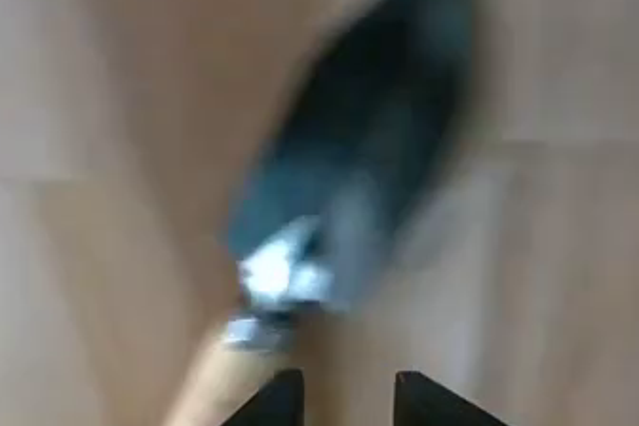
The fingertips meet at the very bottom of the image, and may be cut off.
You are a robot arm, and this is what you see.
Question: how far do the fingers have to go forward to get to the wooden-handled trowel at 347,166
Measure in inches.
Answer: 1.0 inches.

Question: Estimate the left/right move needed to align the gripper with the wooden tool handle at 232,367.
(A) 1.0 inches to the left (B) 1.0 inches to the right
Answer: (A)

Question: would 1 inch of forward travel leave the gripper short of the wooden tool handle at 232,367
(A) Yes (B) No
Answer: (A)

